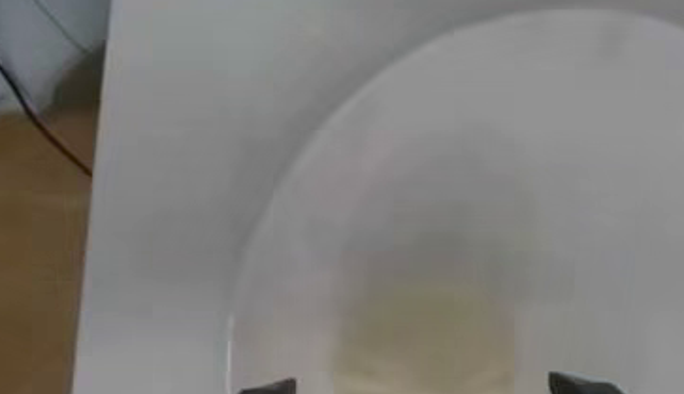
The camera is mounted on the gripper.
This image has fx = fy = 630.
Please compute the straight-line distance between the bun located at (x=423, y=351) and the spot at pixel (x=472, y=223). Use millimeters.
I'd say 63 millimetres.
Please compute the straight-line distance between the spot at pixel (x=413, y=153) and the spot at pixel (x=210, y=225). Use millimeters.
I'd say 96 millimetres.
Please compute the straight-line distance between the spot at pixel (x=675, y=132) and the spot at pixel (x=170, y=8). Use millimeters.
I'd say 236 millimetres.
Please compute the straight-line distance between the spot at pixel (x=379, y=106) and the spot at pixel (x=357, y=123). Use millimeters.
I'd say 12 millimetres.
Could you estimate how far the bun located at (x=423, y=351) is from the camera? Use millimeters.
It's 282 millimetres away.
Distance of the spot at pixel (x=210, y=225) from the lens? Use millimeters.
It's about 285 millimetres away.
